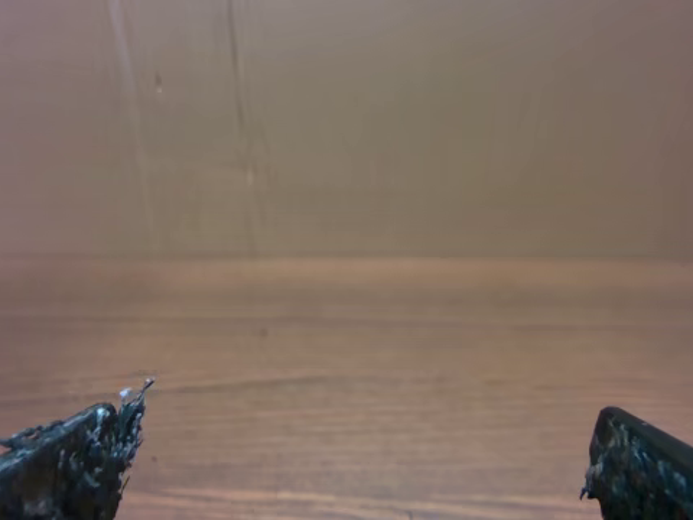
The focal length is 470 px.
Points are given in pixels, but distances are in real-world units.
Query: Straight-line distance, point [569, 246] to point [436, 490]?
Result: 424mm
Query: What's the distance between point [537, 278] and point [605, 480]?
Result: 507mm
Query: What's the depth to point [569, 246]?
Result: 607mm
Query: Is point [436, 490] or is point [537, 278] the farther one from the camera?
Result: point [537, 278]
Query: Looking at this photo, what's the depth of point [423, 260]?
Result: 617mm
